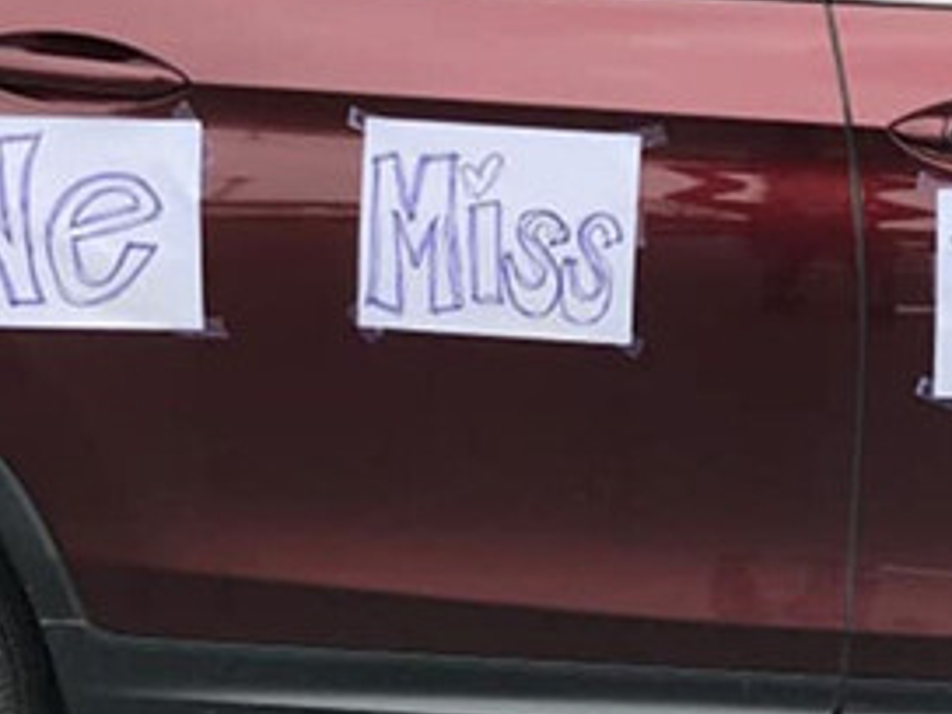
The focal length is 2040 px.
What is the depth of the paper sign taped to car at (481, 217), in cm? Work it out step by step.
Endpoints: (356, 232), (638, 232)
True size: about 29.1 cm
Apparent size = 638 - 356 = 282 px
Distance = focal length * true size / apparent size = 2040 * 29.1 / 282 = 210.5 cm
